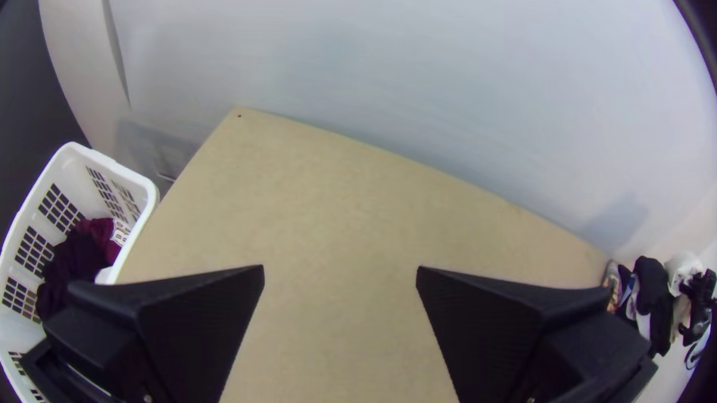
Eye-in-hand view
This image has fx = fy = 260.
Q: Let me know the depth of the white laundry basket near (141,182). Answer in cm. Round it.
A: 32
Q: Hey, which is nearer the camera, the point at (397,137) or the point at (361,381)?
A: point at (361,381)
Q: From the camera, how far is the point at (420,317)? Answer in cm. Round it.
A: 32
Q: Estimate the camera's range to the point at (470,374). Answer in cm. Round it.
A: 6
